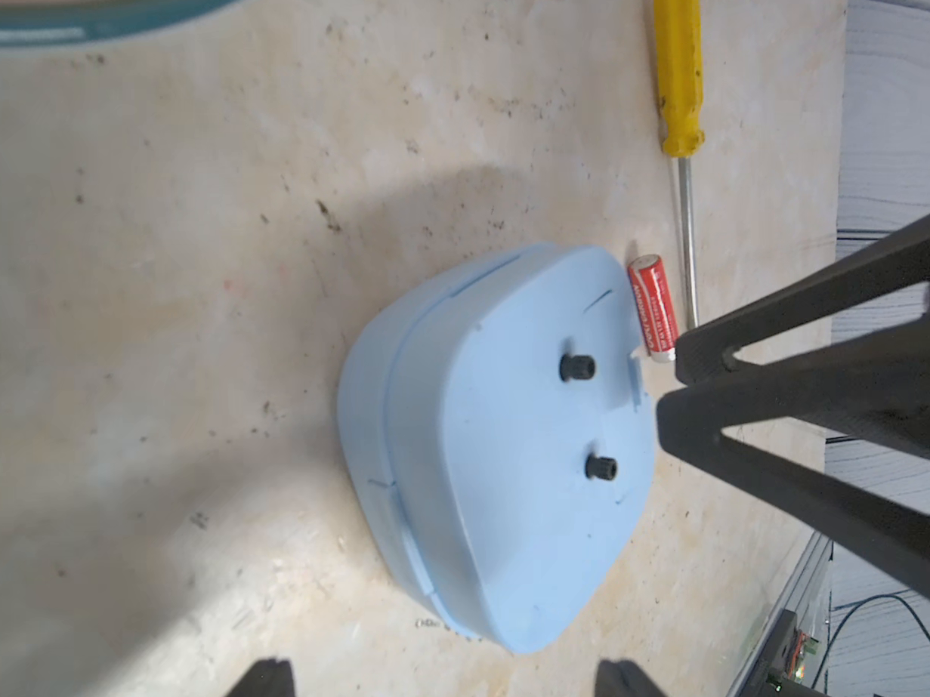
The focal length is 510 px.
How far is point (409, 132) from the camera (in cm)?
13.2
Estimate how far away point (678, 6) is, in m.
0.205
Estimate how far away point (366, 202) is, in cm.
12.5
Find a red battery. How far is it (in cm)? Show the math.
Location: (647, 270)
Endpoints: (642, 256), (667, 361)
Apparent size = √((667 − 642)² + (361 − 256)²) = 108 px
Actual size ≈ 4.6 cm
Depth = focal length × actual size / apparent size = 510 × 4.6 / 108 = 21.7 cm
